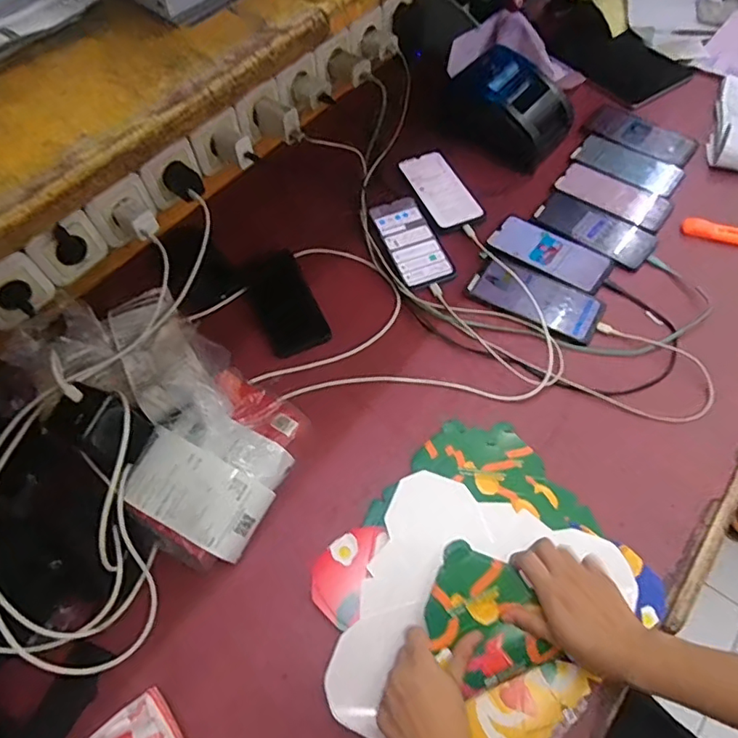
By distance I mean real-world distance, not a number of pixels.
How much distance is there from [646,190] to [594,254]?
165 mm

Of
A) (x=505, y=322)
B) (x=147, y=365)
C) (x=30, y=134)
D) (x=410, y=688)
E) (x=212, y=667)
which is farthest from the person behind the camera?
(x=505, y=322)

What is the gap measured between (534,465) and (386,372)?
0.209m

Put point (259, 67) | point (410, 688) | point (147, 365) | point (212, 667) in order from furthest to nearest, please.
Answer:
1. point (147, 365)
2. point (212, 667)
3. point (410, 688)
4. point (259, 67)

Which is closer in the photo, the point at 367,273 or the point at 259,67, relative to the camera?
the point at 259,67

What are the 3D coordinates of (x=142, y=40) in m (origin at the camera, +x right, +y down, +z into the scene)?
(-0.129, -0.186, 0.304)

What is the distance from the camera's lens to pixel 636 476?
0.592 meters

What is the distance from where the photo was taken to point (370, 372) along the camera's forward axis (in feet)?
2.221

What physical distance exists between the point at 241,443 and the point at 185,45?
1.202 feet

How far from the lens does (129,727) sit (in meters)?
0.454

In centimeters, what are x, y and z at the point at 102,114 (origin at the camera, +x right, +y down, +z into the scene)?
(-13.4, -12.8, 27.0)

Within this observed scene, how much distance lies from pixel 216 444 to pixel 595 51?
110.4cm

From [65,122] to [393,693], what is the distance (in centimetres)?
46.2

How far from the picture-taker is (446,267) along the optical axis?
746 millimetres

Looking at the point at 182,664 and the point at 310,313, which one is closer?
the point at 182,664

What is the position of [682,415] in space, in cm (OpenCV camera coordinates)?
(37.0, 5.5, 63.4)

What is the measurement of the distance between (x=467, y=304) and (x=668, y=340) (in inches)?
9.94

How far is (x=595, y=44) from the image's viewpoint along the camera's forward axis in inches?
43.08

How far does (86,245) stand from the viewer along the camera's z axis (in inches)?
26.48

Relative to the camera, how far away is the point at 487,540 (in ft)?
1.810

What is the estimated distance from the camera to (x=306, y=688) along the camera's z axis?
20.00 inches

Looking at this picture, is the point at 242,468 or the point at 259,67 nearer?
the point at 259,67

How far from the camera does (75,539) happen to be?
59.1 centimetres
